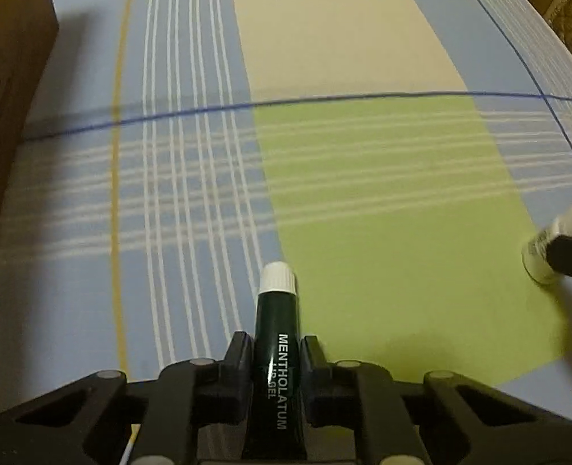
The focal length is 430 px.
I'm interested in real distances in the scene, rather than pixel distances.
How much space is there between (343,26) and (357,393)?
25.3cm

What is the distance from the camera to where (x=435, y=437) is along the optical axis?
78 mm

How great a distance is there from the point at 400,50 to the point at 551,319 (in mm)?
194

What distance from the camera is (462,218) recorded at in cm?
21.0

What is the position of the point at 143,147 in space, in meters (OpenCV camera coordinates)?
(-0.073, -0.044, 0.207)

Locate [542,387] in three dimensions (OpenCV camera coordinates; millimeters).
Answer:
(127, 75, 172)

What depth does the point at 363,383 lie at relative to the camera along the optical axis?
89 mm

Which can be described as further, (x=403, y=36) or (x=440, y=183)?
(x=403, y=36)

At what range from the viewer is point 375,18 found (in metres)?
0.278

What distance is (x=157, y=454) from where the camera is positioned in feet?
0.201

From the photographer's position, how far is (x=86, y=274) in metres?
0.175

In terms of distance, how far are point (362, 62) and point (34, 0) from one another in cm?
20.8

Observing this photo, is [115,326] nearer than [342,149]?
Yes

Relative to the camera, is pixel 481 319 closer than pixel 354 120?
Yes

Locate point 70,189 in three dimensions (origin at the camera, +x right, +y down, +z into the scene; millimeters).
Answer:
(-107, -22, 192)

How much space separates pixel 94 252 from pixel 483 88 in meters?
0.260

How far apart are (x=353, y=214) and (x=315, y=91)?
0.266 feet

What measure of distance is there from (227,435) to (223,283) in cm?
6.5

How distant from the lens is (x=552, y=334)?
0.610 ft

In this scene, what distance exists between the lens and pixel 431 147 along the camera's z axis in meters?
0.229

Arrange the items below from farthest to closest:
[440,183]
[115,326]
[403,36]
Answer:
1. [403,36]
2. [440,183]
3. [115,326]

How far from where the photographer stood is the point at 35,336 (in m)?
0.159

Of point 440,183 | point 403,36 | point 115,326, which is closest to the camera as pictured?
point 115,326
